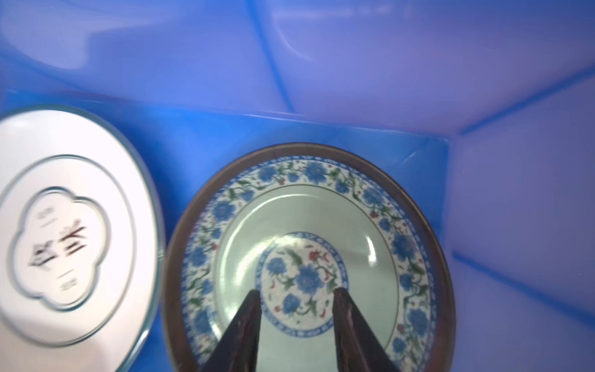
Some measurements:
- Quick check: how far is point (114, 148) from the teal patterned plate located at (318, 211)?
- 12.6 cm.
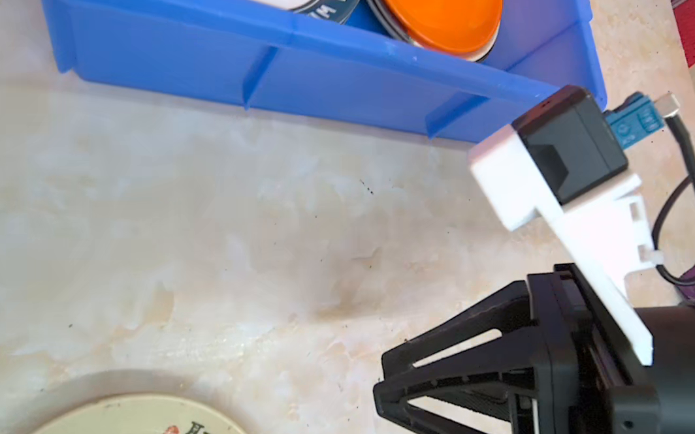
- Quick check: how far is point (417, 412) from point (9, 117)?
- 24.7 cm.
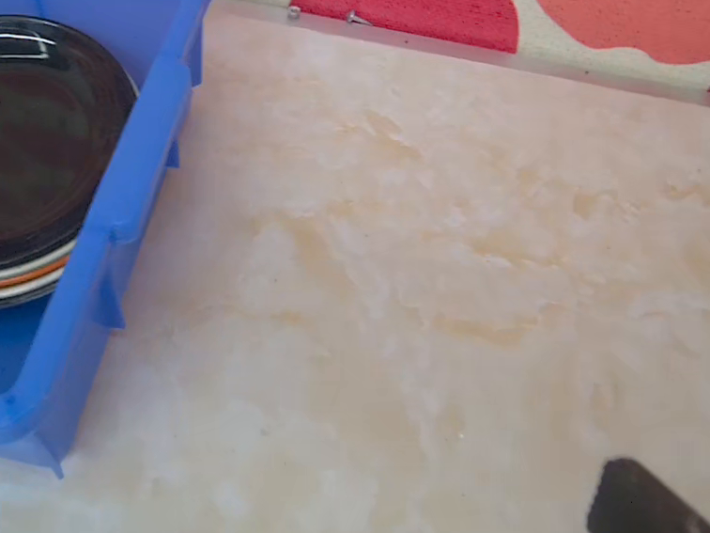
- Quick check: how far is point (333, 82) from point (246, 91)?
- 6.2 cm.
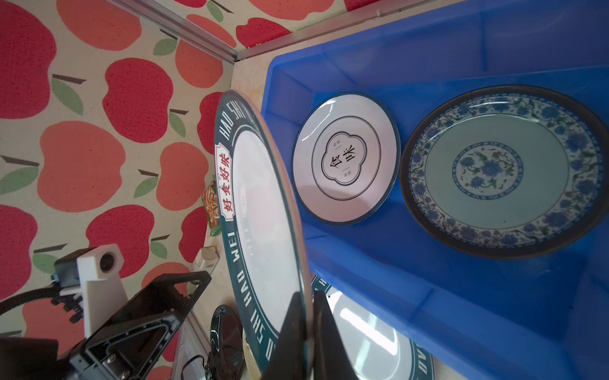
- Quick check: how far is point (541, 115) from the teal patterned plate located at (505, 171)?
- 5.0 cm.
